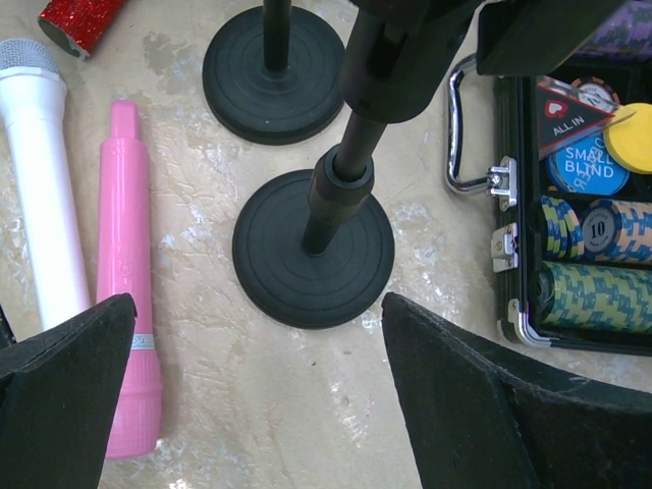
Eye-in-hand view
To line up with the white microphone located at (x=25, y=84), the gripper must shift left.
The gripper's remaining advance to be level with the white microphone located at (x=25, y=84) is 0.196 m.
To reach the glittery red microphone located at (x=73, y=19), the hand has to go left.
The photo places the glittery red microphone located at (x=73, y=19) at a depth of 0.311 m.
